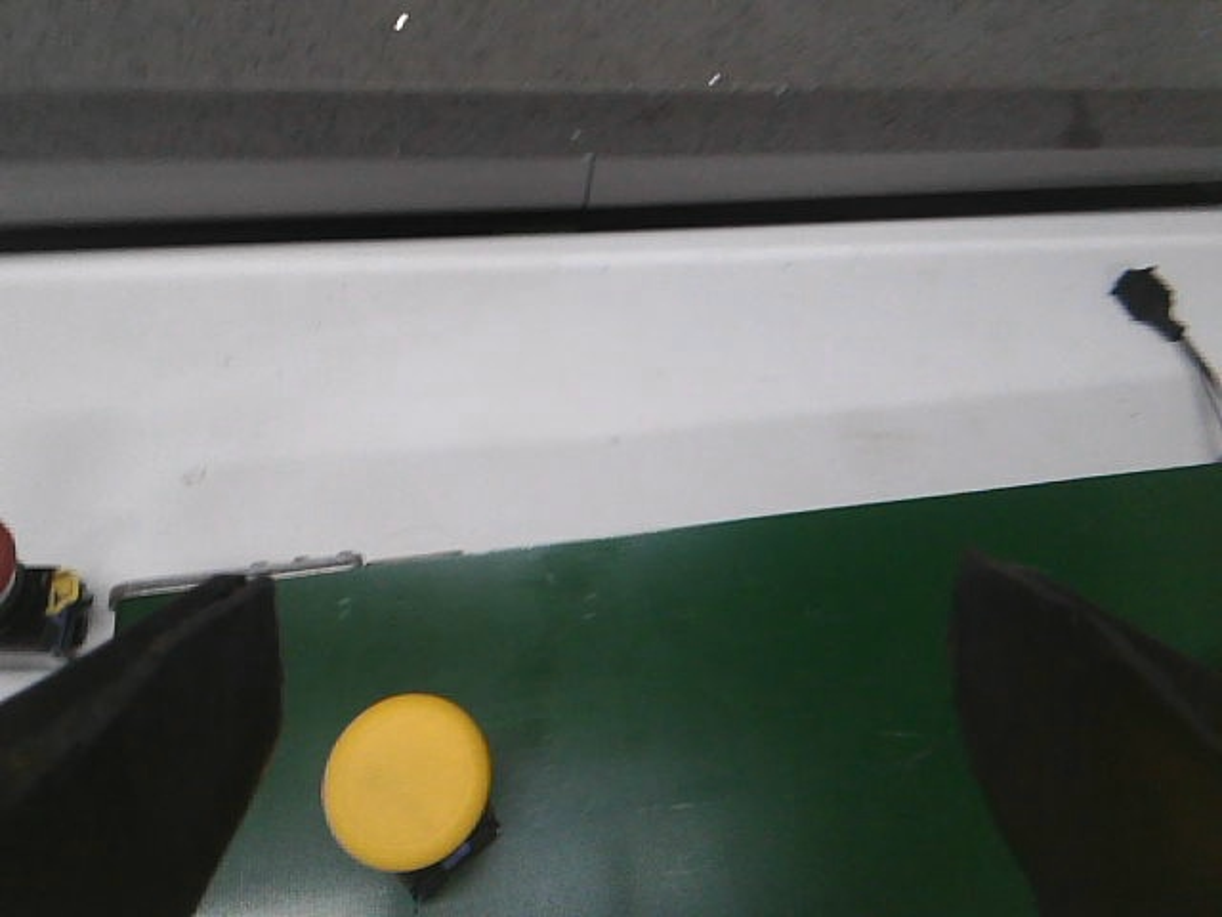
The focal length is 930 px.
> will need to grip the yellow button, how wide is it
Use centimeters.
3.8
